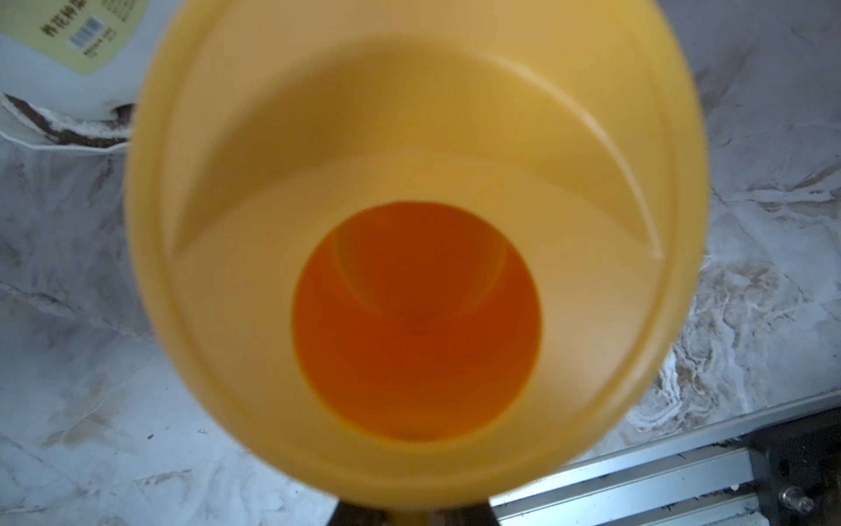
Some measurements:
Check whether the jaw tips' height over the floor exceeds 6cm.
yes
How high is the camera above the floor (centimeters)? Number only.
17.9
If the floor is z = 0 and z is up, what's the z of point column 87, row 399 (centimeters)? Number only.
0.0
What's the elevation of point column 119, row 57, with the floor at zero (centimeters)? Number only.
3.8
